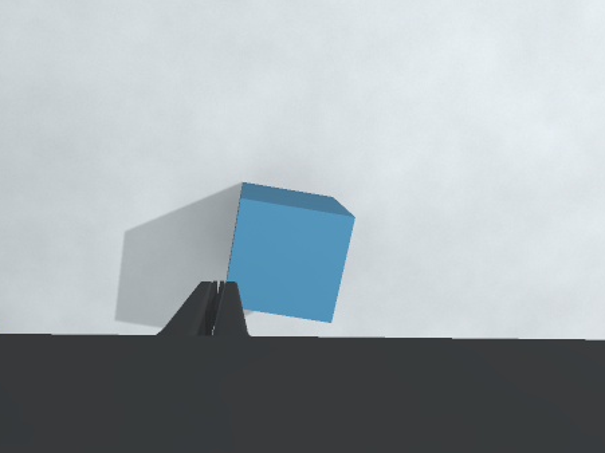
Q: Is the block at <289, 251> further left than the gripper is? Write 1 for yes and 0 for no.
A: 0
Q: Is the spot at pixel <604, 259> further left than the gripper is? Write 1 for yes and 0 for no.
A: 0
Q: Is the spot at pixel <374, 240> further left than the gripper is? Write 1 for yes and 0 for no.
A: 0
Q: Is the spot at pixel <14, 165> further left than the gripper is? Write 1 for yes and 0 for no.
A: 1
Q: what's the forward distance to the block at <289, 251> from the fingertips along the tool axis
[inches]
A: about 2.0 in
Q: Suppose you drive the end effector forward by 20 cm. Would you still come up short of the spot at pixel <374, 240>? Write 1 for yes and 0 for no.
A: 0
